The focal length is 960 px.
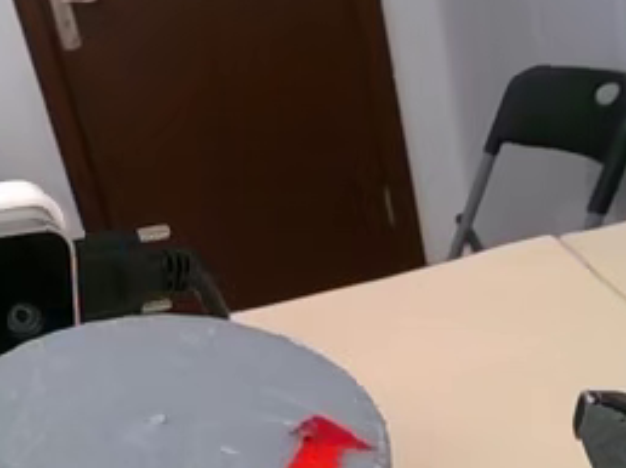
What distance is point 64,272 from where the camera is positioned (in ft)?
0.635

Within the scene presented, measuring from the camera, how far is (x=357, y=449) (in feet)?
0.303

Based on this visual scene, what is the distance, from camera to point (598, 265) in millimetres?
667

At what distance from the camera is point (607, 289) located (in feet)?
2.052

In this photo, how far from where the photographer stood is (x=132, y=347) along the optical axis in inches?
4.34

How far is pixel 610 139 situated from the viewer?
3.779ft

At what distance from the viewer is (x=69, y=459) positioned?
0.295ft

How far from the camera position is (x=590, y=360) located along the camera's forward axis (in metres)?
0.537
